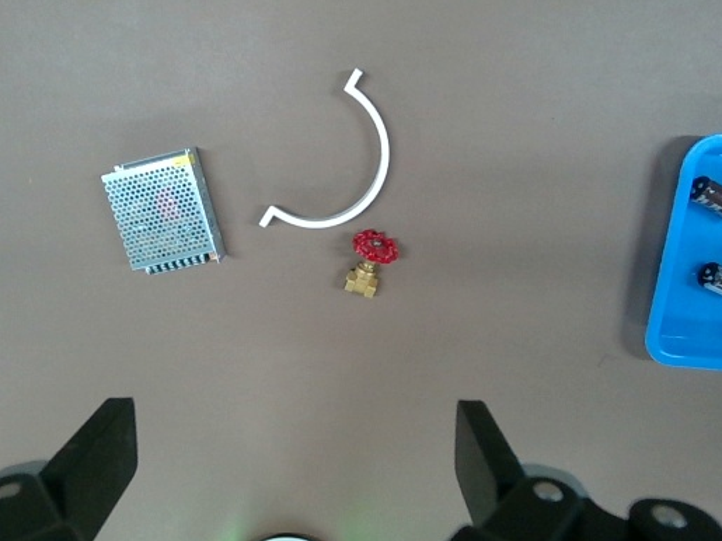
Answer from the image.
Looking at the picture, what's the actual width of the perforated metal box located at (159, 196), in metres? 0.105 m
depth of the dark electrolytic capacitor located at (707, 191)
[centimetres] 56.1 cm
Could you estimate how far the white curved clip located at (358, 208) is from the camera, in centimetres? 59.1 cm
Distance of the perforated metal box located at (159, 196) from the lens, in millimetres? 583 mm
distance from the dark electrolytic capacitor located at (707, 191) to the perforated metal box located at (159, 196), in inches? 22.7 in
